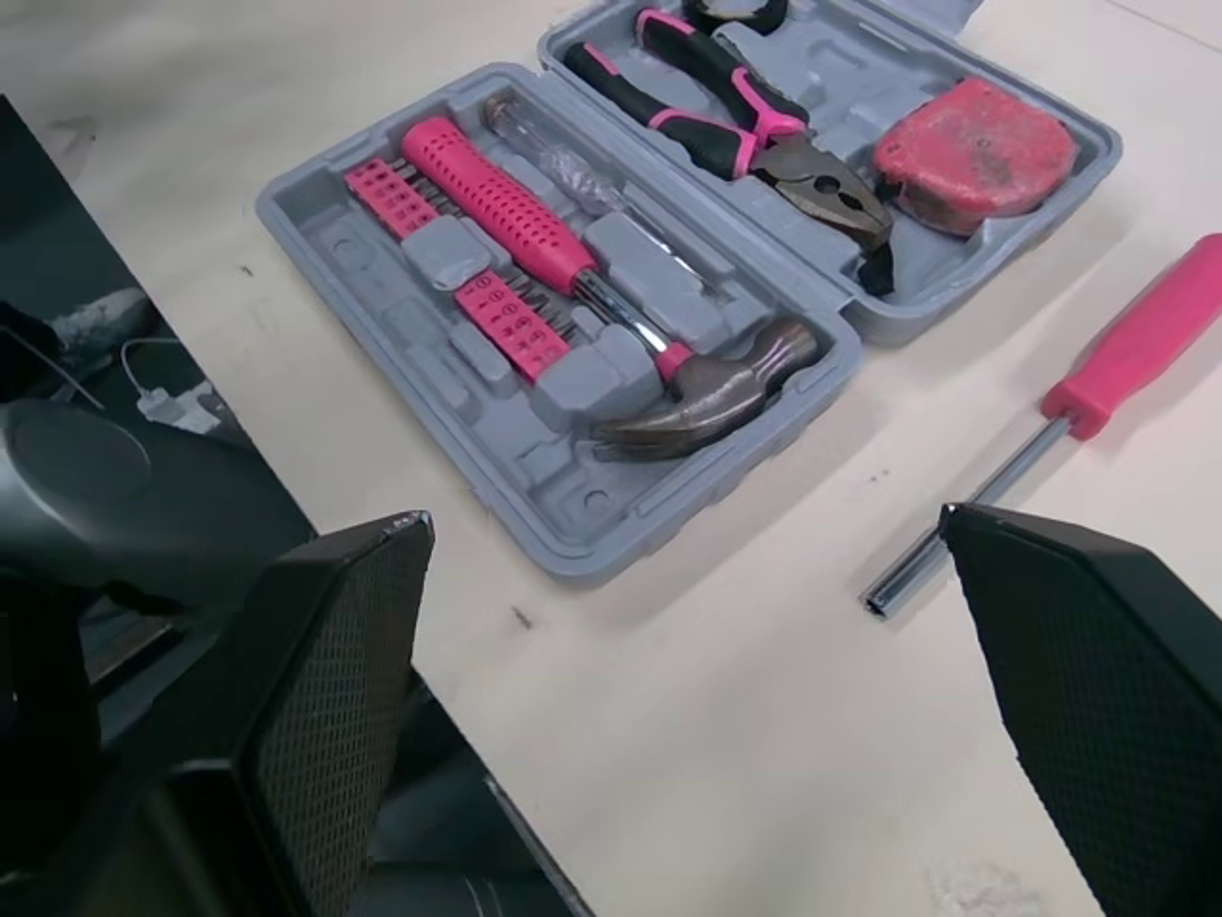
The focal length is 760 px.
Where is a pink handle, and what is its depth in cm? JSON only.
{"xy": [510, 214], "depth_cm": 26.7}
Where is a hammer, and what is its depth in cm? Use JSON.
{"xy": [722, 396], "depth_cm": 22.6}
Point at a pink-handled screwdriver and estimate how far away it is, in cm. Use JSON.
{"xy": [1173, 314], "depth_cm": 22.8}
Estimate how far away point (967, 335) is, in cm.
24.9
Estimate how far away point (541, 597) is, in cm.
21.8
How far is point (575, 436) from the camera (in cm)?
23.2
